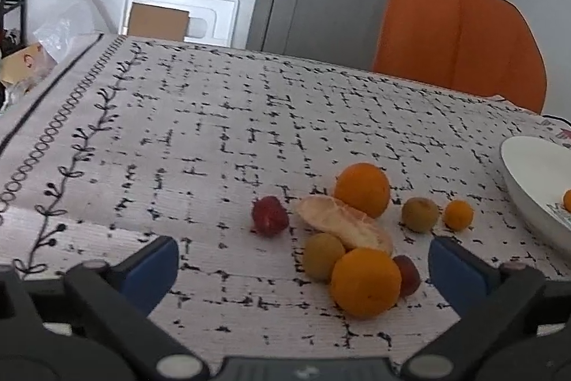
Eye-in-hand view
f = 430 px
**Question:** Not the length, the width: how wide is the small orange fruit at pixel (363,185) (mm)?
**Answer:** Approximately 39 millimetres.

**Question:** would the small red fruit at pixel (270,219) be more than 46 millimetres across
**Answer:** No.

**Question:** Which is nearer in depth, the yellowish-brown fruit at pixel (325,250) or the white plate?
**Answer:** The yellowish-brown fruit.

